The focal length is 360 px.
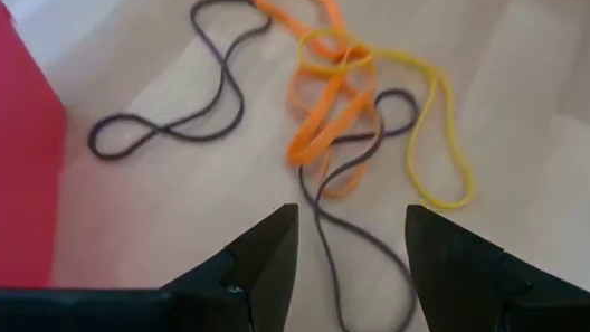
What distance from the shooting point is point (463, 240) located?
0.080m

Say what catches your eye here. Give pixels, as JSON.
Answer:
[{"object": "loose rubber bands", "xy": [343, 126]}]

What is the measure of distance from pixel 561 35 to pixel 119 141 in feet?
0.863

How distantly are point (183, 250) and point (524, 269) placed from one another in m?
0.123

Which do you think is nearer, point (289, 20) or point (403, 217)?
point (403, 217)

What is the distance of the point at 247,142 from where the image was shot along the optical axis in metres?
0.173

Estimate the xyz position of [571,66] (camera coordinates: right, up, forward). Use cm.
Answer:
(16.5, 5.9, 20.5)

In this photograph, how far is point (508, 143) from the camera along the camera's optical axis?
179 millimetres

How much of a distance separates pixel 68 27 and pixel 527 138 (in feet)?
0.824

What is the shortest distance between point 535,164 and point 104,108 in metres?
0.214

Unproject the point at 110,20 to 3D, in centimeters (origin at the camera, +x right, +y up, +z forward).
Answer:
(-10.2, 8.0, 20.3)

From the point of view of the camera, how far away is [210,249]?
0.494ft

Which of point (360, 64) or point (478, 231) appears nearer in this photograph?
point (478, 231)

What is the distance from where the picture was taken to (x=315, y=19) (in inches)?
8.31

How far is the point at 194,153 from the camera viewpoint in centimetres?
17.0

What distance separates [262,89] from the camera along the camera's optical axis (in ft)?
0.614

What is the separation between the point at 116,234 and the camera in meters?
0.152

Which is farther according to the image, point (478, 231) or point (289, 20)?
point (289, 20)
